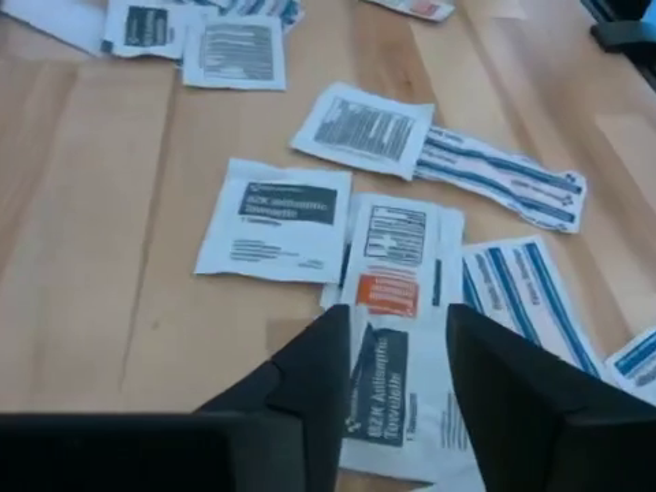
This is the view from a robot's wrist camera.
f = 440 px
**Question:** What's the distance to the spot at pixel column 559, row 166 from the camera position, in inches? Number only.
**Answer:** 8.1

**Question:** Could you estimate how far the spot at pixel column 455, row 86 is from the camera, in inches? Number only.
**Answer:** 9.3

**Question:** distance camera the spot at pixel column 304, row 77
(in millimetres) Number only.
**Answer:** 232

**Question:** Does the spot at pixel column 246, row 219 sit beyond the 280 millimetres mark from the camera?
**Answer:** No

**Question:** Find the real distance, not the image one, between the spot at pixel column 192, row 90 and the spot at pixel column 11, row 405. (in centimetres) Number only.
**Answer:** 15.1

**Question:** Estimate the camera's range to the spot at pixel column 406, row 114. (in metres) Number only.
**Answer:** 0.215

